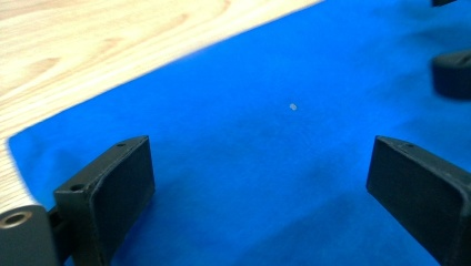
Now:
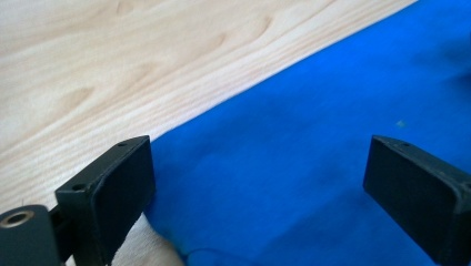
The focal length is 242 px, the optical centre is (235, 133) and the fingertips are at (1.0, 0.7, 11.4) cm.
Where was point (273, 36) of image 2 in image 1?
[231, 16]
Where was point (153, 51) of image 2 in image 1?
[118, 27]
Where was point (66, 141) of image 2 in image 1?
[30, 102]
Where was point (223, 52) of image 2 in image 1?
[184, 29]
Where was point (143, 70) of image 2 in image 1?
[108, 43]
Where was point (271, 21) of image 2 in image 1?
[230, 4]
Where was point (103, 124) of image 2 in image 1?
[67, 89]
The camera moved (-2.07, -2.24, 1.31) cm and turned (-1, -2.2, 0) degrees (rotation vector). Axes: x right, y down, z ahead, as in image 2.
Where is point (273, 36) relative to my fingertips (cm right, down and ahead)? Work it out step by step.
Match in image 1: (231, 16)
Lens distortion: small
Without the rotation = (231, 16) rotated by (1, 2.2, 0) degrees = (240, 11)
Shift in x = 240 − 273 = -33 px
Pixels from centre = 240 − 235 = 5 px
Depth = (focal length × move right − pixels from centre × move ahead) ÷ shift = (242 × (-2.07) − 5 × 1.31) ÷ (-33) = (-500.94 − 6.55) ÷ (-33) = -507.49 ÷ (-33) = 15.4 cm
Right of the camera = (x − centre x) × depth ÷ focal length = (273 − 235) × 15.4 ÷ 242 = 2.4 cm
Down from the camera = (y − centre y) × depth ÷ focal length = (36 − 133) × 15.4 ÷ 242 = -6.2 cm
From the fingertips = (right, down, depth) − fingertips = (2.4, -6.2, 15.4) − (1.0, 0.7, 11.4) = (1.4, -6.9, 4.0) cm
Would the fingertips close on that exact spot? no
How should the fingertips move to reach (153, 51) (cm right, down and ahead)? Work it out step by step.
Match in image 1: (118, 27)
Lens distortion: small
Without the rotation = (118, 27) rotated by (1, 2.2, 0) degrees = (128, 24)
Shift in y = 24 − 51 = -27 px
Pixels from centre = 24 − 133 = -109 px
Depth = (focal length × move down − pixels from centre × move ahead) ÷ shift = (242 × (-2.24) − (-109) × 1.31) ÷ (-27) = (-542.08 − (-142.79)) ÷ (-27) = -399.29 ÷ (-27) = 14.8 cm
Right of the camera = (x − centre x) × depth ÷ focal length = (153 − 235) × 14.8 ÷ 242 = -5.0 cm
Down from the camera = (y − centre y) × depth ÷ focal length = (51 − 133) × 14.8 ÷ 242 = -5.0 cm
From the fingertips = (right, down, depth) − fingertips = (-5.0, -5.0, 14.8) − (1.0, 0.7, 11.4) = (-6.0, -5.7, 3.4) cm
Would the fingertips close on that exact spot? no
